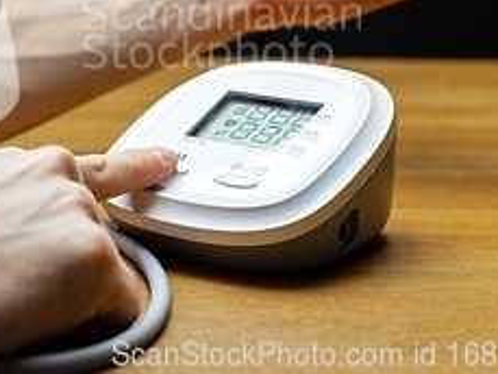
depth of the digital display screen seen at (255, 120):
80.2 cm
depth of the point at (279, 9):
95.3 cm
depth of the blood pressure monitor:
76.2 cm
depth of the point at (79, 22):
93.5 cm
depth of the point at (207, 244):
74.9 cm
depth of the point at (7, 231):
68.7 cm
